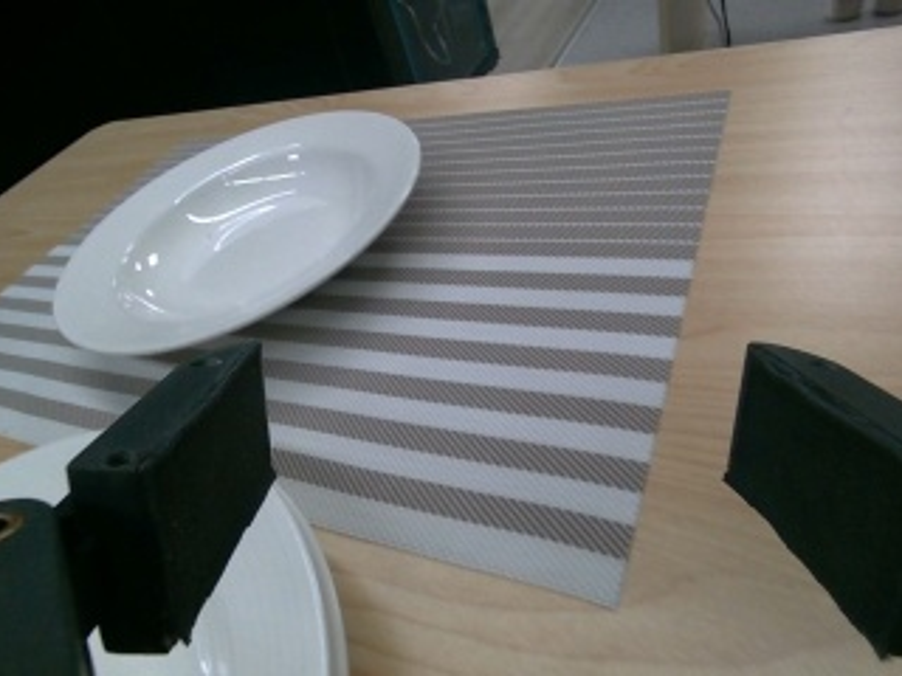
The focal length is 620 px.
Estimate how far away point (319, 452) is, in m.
0.243
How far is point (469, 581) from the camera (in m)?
0.189
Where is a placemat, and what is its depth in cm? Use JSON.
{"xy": [469, 361], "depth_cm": 25.4}
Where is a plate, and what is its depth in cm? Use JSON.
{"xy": [241, 229], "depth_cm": 38.2}
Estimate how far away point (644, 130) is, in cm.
34.3
